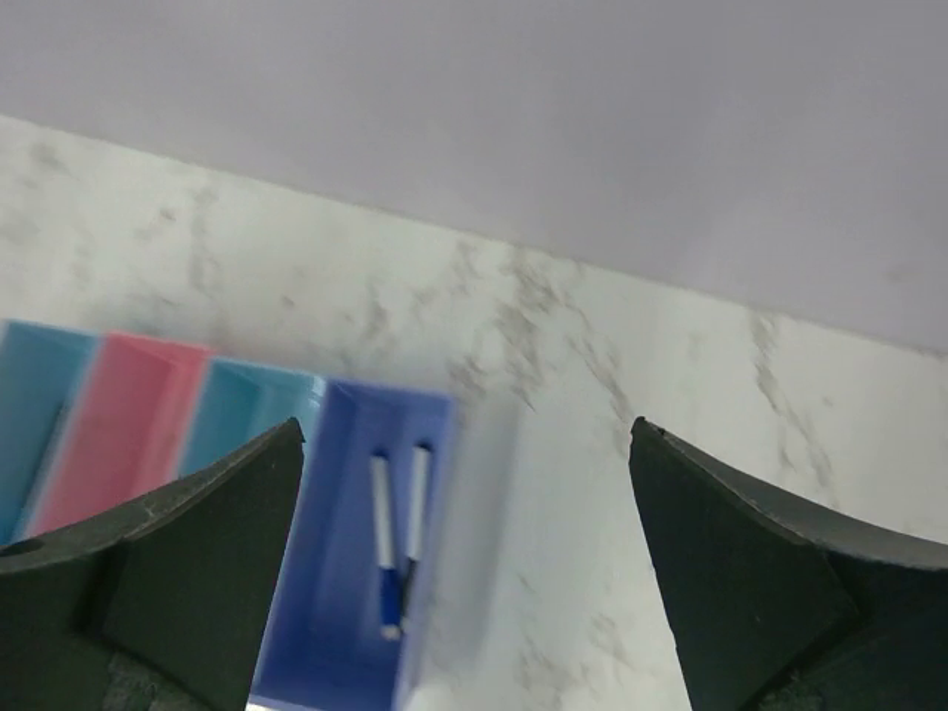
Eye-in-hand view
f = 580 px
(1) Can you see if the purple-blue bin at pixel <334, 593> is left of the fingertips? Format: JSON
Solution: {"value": true}
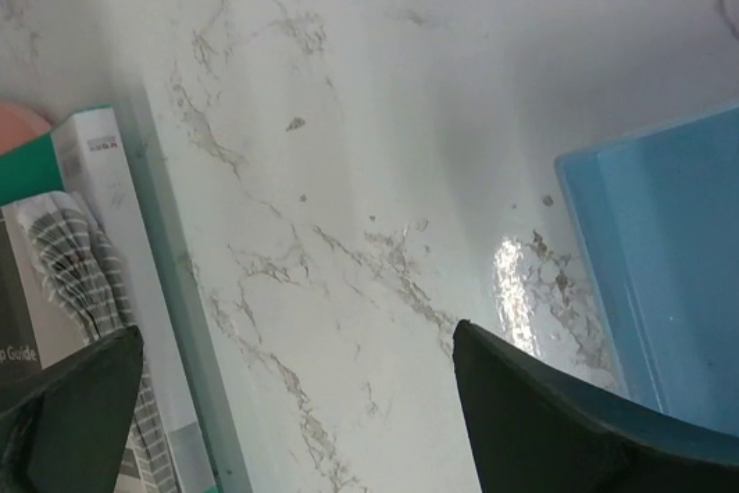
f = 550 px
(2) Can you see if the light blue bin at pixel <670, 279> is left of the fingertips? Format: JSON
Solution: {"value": false}
